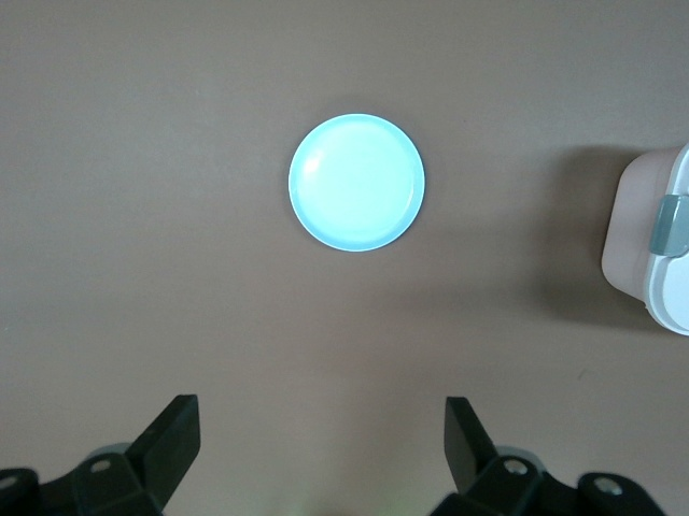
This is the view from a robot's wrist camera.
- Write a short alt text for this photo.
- Gripper above a round plate and lidded container
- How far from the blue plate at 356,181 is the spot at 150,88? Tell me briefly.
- roughly 311mm
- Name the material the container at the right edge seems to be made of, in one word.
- Plastic
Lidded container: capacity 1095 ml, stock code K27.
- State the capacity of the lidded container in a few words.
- 1095 ml
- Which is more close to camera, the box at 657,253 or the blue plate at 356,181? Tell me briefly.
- That's the box.
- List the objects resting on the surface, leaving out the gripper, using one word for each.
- Plate, container
